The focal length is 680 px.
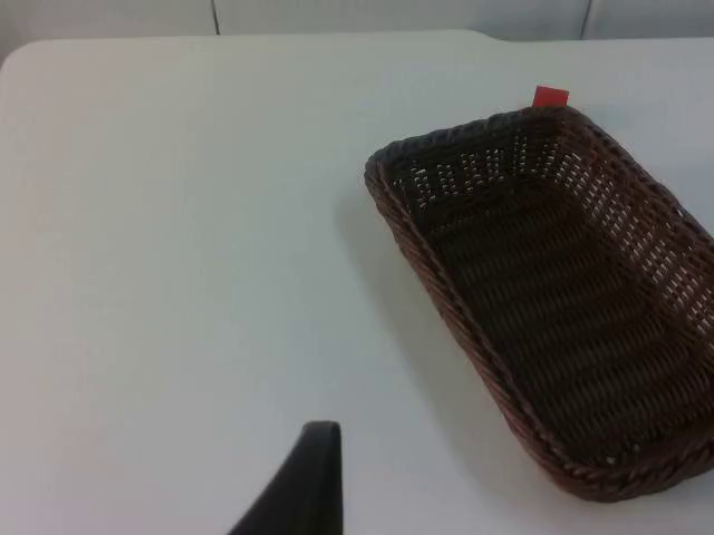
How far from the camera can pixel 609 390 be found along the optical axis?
1.474 ft

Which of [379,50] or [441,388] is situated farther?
[379,50]

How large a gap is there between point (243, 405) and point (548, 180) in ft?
1.02

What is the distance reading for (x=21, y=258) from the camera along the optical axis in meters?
0.53

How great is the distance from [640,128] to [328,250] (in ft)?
1.06

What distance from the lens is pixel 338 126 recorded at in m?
0.64

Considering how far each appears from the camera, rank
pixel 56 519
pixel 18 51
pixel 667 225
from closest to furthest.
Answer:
pixel 56 519 → pixel 667 225 → pixel 18 51

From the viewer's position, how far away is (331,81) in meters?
0.68

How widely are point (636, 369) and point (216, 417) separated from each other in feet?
0.91

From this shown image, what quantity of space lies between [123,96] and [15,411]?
0.34 metres

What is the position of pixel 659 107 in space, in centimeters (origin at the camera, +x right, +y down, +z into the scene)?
(28.5, -16.5, 65.9)

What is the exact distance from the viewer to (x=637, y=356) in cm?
46.6

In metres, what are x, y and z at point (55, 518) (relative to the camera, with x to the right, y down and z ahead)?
(-0.175, 0.137, 0.396)

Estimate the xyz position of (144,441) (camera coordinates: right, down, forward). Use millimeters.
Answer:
(-135, 101, 427)

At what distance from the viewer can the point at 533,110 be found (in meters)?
0.55

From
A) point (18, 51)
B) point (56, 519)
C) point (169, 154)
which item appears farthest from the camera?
point (18, 51)

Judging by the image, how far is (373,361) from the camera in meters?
0.47

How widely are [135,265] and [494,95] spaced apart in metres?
0.38

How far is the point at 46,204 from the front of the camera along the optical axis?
56.3 centimetres

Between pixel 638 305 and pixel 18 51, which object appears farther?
pixel 18 51

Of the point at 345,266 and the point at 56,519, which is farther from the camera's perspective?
the point at 345,266

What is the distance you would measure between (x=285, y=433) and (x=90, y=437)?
0.12 m

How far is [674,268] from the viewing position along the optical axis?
475 mm
